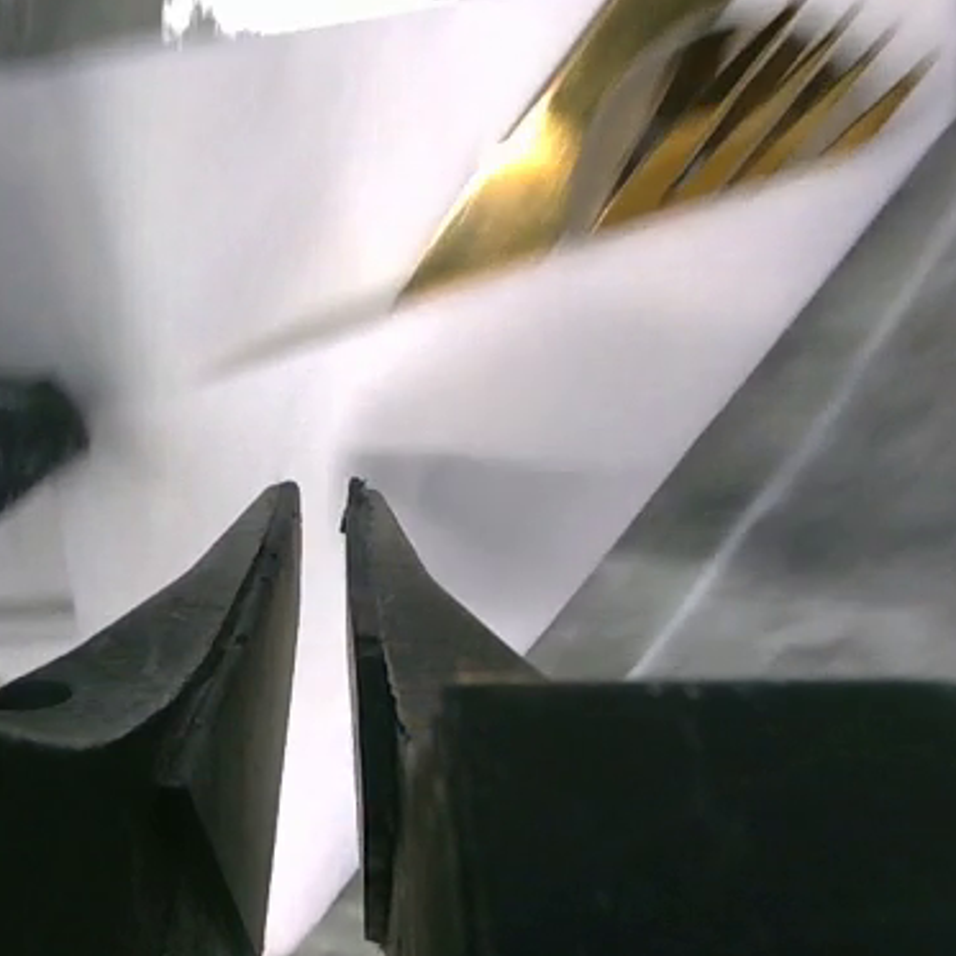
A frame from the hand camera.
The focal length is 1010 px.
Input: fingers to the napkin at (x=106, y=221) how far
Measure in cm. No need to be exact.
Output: 7 cm
